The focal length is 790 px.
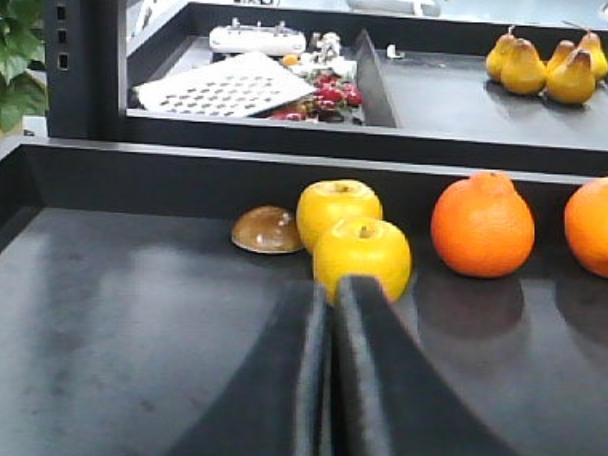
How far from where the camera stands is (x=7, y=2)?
2122mm

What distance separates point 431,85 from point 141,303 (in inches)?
32.22

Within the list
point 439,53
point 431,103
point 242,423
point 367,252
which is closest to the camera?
point 242,423

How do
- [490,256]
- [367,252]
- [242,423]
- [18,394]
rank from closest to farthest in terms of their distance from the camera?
[242,423] → [18,394] → [367,252] → [490,256]

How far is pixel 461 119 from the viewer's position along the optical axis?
3.866 feet

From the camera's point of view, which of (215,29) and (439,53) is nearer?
(215,29)

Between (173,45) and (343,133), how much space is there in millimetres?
625

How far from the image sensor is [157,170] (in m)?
0.810

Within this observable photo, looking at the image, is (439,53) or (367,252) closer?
(367,252)

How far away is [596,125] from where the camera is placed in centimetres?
117.9

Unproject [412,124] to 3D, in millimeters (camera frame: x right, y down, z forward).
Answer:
(160, -151, 1143)

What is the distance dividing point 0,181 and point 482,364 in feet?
1.547

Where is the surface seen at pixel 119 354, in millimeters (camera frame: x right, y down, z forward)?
(-136, 93, 610)

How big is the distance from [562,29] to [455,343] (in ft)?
3.294

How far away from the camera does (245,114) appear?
1.063 m

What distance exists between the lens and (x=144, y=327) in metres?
0.643

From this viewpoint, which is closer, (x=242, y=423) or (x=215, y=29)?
(x=242, y=423)

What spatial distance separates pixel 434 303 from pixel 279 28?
849 millimetres

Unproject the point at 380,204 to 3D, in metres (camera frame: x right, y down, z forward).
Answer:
(0.074, -0.023, 0.756)

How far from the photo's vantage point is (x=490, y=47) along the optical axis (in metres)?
1.538

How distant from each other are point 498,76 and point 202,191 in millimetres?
727

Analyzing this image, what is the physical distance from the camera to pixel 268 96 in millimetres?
1107

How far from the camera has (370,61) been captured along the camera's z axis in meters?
1.295
